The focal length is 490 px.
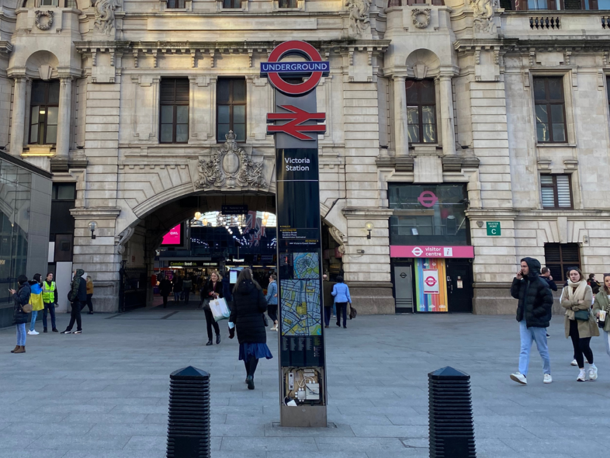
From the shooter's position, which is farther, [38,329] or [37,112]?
[37,112]

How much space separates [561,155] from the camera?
2277 cm

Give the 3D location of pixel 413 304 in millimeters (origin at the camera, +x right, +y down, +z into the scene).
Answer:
(4879, 3400, 22094)

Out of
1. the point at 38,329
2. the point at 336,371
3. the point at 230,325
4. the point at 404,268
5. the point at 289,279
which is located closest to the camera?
the point at 289,279

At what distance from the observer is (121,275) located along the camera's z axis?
72.4ft

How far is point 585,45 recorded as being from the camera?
75.1 feet

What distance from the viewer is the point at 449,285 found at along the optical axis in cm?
2225

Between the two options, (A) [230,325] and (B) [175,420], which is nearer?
(B) [175,420]

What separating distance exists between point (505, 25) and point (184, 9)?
15113 millimetres

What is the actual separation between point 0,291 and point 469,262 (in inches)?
726

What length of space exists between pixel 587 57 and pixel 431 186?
9.75 meters

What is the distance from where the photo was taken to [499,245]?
71.8 feet

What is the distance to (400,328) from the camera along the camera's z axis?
1655 centimetres

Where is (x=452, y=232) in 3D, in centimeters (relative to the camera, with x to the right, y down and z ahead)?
(675, 18, 2242)

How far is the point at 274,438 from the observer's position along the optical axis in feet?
17.8

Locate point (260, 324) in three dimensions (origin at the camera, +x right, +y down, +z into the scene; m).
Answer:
(-0.71, 1.51, 7.71)

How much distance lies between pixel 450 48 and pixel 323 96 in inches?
251

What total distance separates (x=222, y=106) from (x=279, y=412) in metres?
18.7

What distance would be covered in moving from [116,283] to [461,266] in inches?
609

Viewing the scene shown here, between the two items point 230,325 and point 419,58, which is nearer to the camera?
point 230,325

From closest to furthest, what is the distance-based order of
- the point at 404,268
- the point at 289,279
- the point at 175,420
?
the point at 175,420, the point at 289,279, the point at 404,268

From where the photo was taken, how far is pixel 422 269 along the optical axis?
2223 cm

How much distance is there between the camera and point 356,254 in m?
21.6
